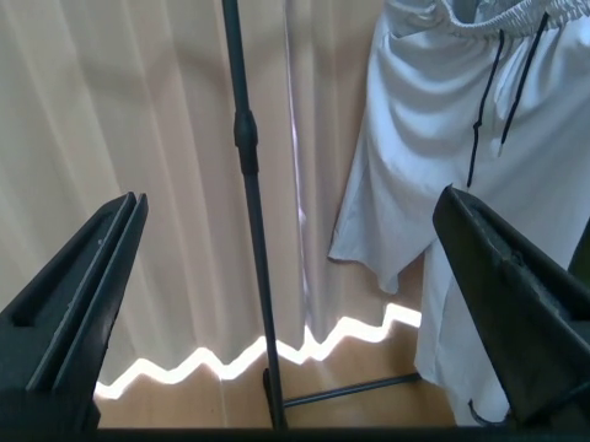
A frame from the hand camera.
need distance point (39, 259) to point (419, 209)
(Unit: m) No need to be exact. 0.77 m.
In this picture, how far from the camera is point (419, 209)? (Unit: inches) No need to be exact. 28 in.
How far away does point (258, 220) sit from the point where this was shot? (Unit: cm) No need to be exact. 56 cm.
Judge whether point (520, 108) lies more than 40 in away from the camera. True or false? False.
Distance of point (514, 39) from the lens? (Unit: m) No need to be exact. 0.48 m.
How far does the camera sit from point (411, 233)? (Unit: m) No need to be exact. 0.76 m.
